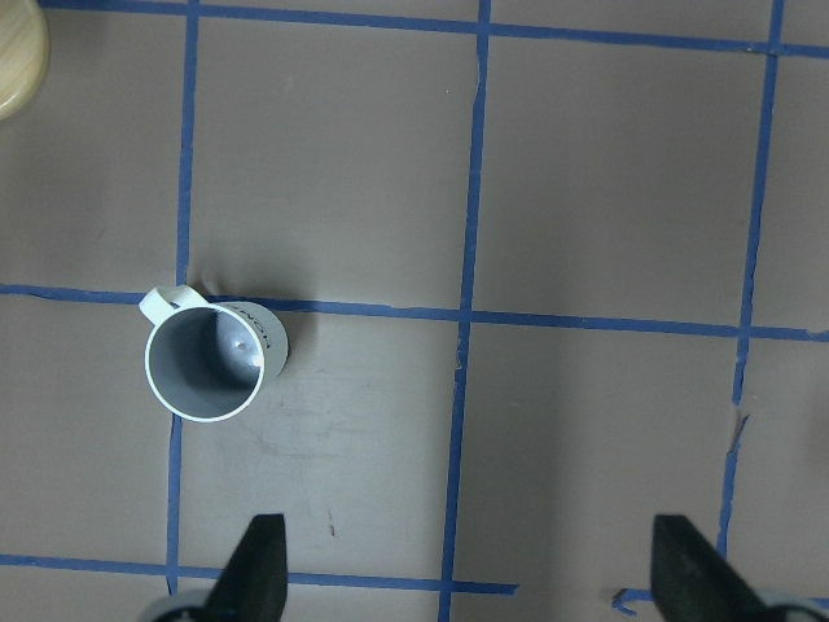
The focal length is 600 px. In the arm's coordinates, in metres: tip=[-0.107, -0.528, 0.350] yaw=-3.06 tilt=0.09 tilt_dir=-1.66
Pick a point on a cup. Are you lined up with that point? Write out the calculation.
Cup: pixel (211, 355)
Where the gripper would land: (429, 371)
Error right in the picture ~ -0.187 m
Error up in the picture ~ 0.017 m
Picture right, in the arm's axes = (cos(yaw), sin(yaw)) = (cos(-3.06), sin(-3.06)) = (-0.997, -0.082)
Picture up, in the arm's axes = (-sin(yaw), cos(yaw)) = (0.082, -0.997)
Move = error right * picture right + error up * picture up = -0.187 * (-0.997, -0.082) + 0.017 * (0.082, -0.997) = (0.188, -0.002) m
Goal = tip + move = (-0.107, -0.528) + (0.188, -0.002) = (0.081, -0.530) m
Length of the move = sqrt(0.188**2 + (-0.002)**2) = 0.188 m
Lined up (within 0.02 m)? 0.188 >= 0.02, so no
